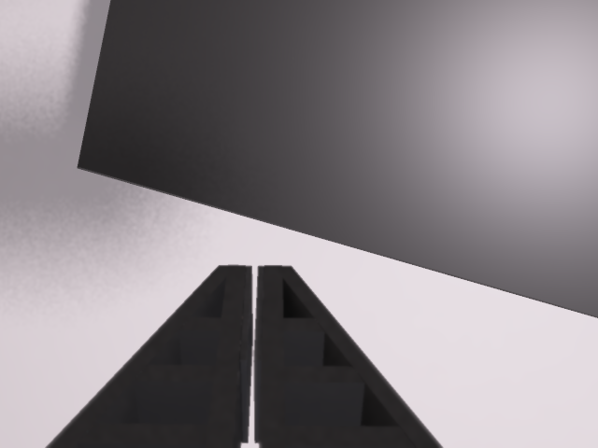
In terms of distance from the camera, does the spot at pixel (35, 325) exceed the box at (406, 132)? Format: JSON
Answer:
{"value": true}
In terms of distance from the camera, does the spot at pixel (148, 92) exceed the spot at pixel (64, 364)? Format: JSON
Answer:
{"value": false}
In terms of distance from the camera, does the spot at pixel (442, 239) exceed the spot at pixel (427, 328)? Format: JSON
Answer:
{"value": false}
